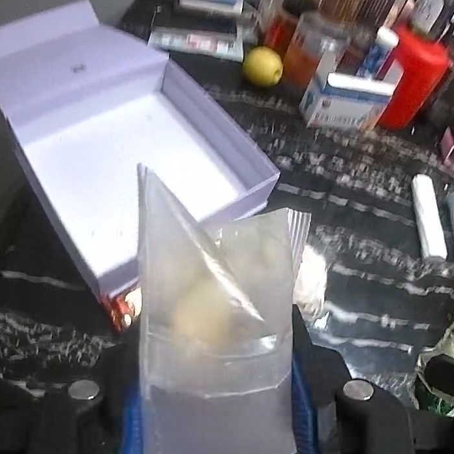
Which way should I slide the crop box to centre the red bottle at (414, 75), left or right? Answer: Right
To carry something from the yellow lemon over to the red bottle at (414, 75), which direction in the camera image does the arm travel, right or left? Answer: Right
